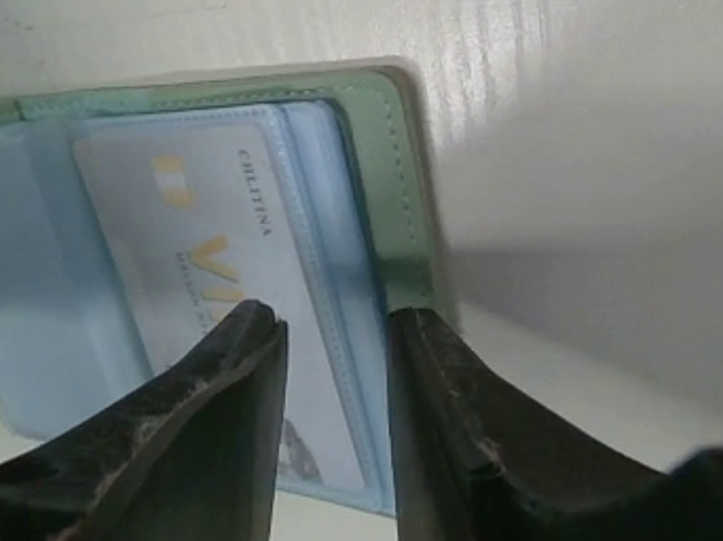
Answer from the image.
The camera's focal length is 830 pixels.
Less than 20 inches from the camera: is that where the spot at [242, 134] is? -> Yep.
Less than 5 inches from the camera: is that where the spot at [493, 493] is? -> Yep.
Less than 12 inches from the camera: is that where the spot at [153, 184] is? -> Yep.
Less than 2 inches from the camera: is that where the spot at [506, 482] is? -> Nope.
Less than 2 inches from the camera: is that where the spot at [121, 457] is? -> Nope.
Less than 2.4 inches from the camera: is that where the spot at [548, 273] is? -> Nope.
